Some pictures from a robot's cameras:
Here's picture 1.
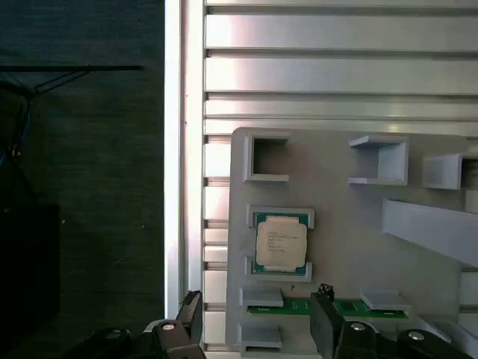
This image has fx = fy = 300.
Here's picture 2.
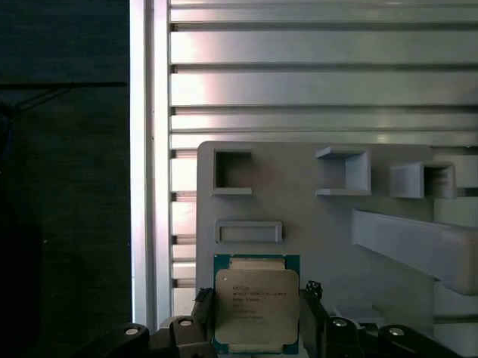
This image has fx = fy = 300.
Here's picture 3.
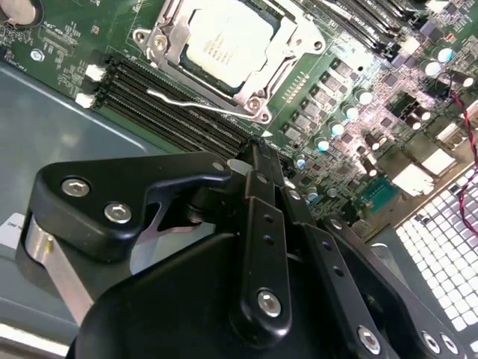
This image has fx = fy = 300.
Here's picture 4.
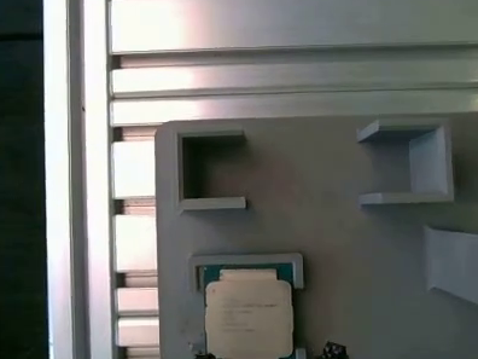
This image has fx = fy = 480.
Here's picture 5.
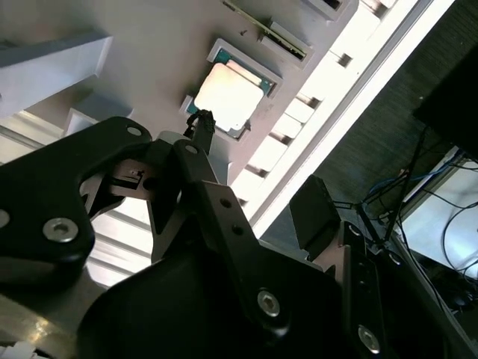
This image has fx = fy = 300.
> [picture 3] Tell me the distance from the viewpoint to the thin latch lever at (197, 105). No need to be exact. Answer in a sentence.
The z-distance from the camera to the thin latch lever at (197, 105) is 20 cm.
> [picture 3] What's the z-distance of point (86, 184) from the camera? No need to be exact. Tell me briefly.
The depth of point (86, 184) is 8 cm.
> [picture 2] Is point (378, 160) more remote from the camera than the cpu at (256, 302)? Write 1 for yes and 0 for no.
1
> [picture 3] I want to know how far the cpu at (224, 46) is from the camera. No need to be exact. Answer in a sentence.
From where the picture was taken, the cpu at (224, 46) is about 18 cm away.
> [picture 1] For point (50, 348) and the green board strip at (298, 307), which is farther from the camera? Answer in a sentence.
Of point (50, 348) and the green board strip at (298, 307), the one with the larger depth is point (50, 348).
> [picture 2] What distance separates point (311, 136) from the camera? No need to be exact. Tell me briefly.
In camera coordinates, point (311, 136) has a depth of 28 cm.
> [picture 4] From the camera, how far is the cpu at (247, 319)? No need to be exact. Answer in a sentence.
Seen from the camera, the cpu at (247, 319) lies at a depth of 23 cm.
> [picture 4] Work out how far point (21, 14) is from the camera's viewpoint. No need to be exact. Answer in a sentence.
Seen from the camera, point (21, 14) lies at a depth of 113 cm.
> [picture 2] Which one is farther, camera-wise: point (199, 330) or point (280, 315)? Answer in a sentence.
From the camera's viewpoint, the farther of point (199, 330) and point (280, 315) is point (280, 315).
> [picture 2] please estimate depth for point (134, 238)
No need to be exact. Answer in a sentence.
As far as I can tell, point (134, 238) is 27 cm from the camera.
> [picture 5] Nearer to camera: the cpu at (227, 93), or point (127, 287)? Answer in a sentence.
In the comparison between the cpu at (227, 93) and point (127, 287), the closer to the camera is point (127, 287).
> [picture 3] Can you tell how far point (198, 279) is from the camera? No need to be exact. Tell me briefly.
The camera is separated from point (198, 279) by 7 cm.
